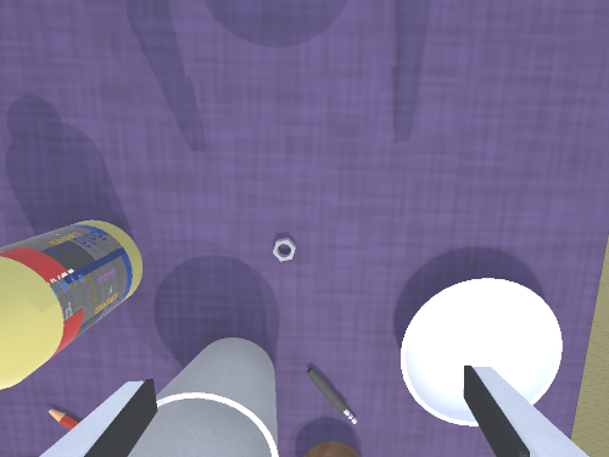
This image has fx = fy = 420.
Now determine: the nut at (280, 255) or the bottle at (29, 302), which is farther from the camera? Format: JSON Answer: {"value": "nut"}
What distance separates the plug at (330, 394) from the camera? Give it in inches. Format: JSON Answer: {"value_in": 11.3}
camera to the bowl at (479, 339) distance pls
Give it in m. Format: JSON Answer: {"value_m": 0.277}
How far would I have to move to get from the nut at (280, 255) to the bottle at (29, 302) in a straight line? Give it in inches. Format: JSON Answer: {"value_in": 5.3}
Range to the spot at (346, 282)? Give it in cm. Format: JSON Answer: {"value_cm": 27.8}
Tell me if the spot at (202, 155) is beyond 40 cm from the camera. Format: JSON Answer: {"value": false}
